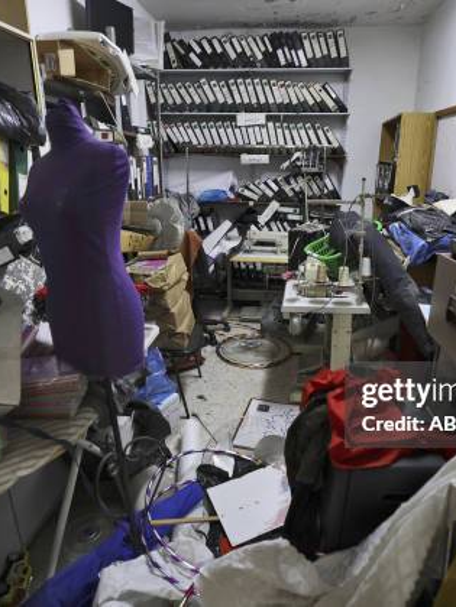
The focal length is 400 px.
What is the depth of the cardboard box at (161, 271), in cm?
244.5
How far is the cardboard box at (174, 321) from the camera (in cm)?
254.1
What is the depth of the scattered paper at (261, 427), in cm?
224.4
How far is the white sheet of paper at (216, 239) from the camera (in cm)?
379.7
